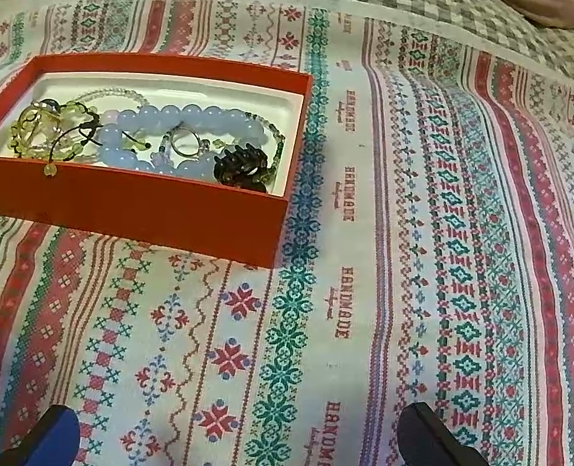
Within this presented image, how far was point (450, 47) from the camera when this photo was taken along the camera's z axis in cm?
30.9

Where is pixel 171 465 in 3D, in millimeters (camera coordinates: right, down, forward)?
(-48, 98, 135)

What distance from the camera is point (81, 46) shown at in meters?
0.302

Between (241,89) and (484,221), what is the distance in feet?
0.549

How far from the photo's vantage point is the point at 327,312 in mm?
179

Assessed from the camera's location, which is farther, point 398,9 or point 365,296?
point 398,9

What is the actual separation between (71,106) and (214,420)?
7.24 inches

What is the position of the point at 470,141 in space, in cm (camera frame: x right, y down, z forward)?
(13.9, -7.3, 26.1)

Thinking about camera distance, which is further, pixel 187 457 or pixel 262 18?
pixel 262 18

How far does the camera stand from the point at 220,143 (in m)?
0.188

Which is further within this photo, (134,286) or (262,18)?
(262,18)

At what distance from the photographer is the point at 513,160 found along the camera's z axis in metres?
0.261

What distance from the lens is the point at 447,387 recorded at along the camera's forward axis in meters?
0.162

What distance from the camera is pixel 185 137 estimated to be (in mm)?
187

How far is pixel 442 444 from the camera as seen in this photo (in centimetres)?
8.1

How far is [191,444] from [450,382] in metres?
0.125

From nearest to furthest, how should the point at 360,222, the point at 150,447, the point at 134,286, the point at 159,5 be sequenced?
the point at 150,447
the point at 134,286
the point at 360,222
the point at 159,5

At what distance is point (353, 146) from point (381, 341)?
12.8 cm

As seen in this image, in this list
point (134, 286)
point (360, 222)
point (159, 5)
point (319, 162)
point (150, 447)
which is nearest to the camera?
point (150, 447)

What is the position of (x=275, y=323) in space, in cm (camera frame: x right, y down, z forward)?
(-0.5, 4.2, 17.4)

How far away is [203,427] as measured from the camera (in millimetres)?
145

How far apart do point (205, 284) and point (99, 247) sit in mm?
62

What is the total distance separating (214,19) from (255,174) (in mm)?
225
